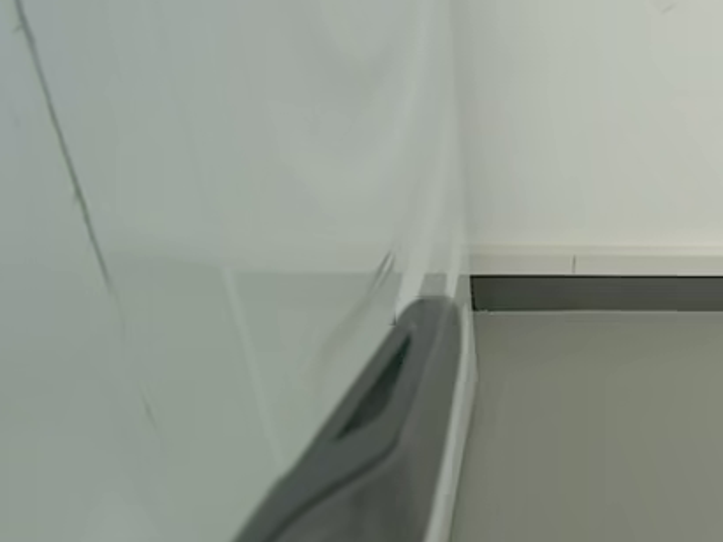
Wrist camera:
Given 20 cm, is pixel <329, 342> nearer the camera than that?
no

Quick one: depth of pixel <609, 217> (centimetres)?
about 87.0 cm

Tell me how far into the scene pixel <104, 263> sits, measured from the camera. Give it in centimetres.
about 20.7 cm

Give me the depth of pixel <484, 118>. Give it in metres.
about 0.853 m

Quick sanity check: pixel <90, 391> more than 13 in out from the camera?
no

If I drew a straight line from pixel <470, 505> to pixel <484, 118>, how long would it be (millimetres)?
about 368 mm

